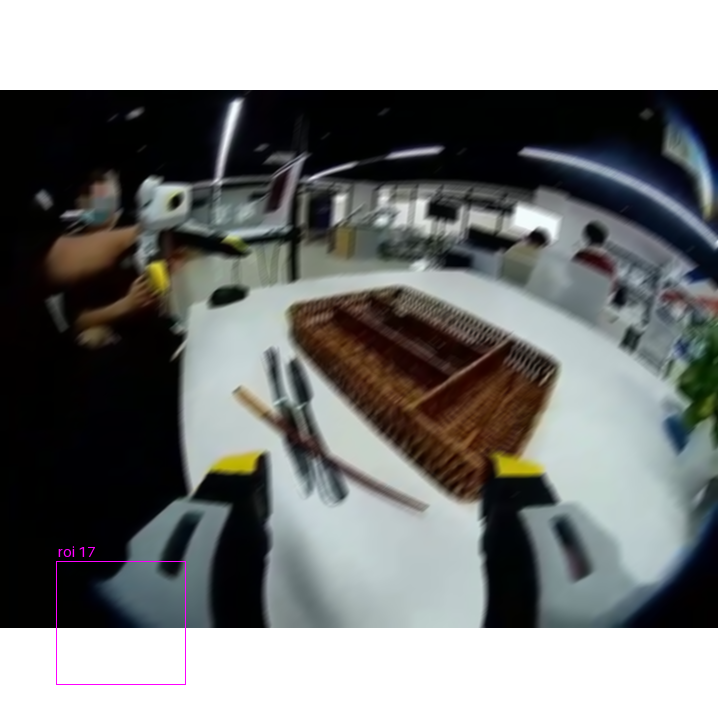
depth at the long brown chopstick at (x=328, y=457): 18.7 cm
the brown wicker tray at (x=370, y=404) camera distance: 22.1 cm
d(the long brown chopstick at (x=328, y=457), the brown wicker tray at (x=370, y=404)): 6.5 cm
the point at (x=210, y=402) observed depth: 22.6 cm
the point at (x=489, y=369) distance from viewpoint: 30.0 cm
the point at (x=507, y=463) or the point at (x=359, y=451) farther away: the point at (x=359, y=451)
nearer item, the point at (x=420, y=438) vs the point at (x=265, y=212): the point at (x=420, y=438)
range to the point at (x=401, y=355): 29.3 cm
